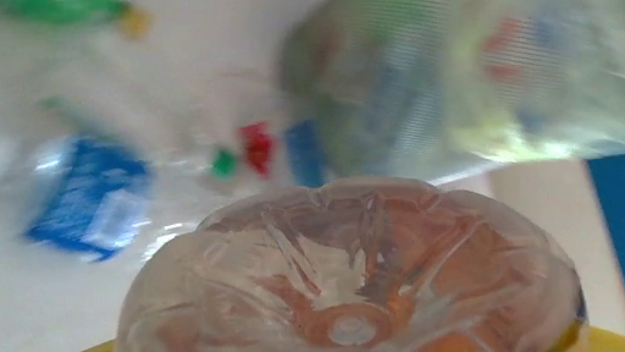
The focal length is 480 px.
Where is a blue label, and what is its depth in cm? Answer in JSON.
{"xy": [94, 210], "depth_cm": 25.0}
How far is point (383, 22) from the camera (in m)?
0.375
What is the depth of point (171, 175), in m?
0.310
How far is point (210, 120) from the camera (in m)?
0.394
